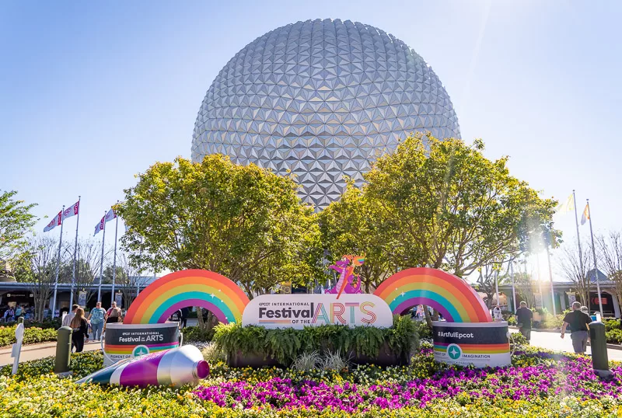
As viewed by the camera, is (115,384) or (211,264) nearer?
(115,384)

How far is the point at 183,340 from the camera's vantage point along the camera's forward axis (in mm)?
20812

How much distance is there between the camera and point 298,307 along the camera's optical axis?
46.5ft

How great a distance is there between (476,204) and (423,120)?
24.5 meters

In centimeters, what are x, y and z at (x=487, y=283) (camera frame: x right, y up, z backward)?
(1969, -835, -4938)

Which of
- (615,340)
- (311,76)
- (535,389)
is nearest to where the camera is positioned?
(535,389)

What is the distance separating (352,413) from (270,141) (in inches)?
1411

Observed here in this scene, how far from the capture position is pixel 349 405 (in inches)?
350

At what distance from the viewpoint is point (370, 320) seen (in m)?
13.9

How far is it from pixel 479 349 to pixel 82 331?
49.3 ft

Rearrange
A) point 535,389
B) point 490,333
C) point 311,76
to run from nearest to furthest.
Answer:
1. point 535,389
2. point 490,333
3. point 311,76

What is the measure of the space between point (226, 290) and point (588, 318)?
1272 centimetres

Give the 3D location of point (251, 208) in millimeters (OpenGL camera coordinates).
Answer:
(-3169, 21, -23625)

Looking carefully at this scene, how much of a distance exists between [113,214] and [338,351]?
26260mm

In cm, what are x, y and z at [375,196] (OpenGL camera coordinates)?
(344, 64, -2347)

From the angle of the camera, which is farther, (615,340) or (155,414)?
(615,340)

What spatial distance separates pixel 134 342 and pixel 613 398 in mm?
12604

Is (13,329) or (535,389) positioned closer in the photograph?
(535,389)

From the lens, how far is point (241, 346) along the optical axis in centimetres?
1302

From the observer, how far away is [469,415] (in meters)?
7.79

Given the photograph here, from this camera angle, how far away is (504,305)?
6341 cm

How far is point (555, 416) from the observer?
7.64 m

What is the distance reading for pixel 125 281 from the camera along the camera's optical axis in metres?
49.4
